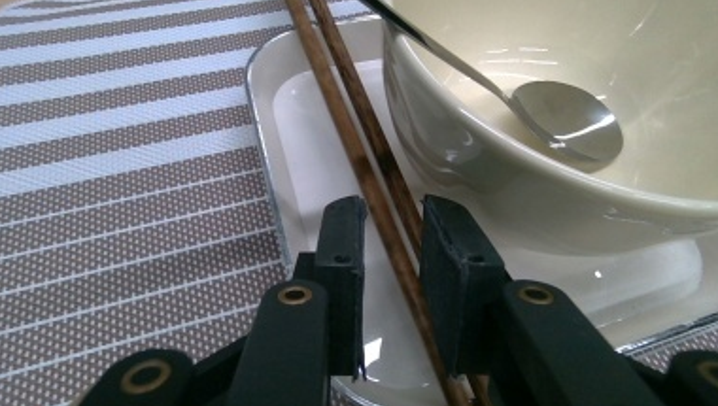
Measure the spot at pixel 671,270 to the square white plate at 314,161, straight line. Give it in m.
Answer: 0.131 metres
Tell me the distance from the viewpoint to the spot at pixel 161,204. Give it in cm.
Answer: 14.3 centimetres
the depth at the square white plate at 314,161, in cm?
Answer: 15.6 centimetres
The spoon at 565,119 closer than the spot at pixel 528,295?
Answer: No
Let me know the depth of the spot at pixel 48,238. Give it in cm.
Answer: 13.4 centimetres
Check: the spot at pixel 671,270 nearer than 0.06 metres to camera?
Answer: No
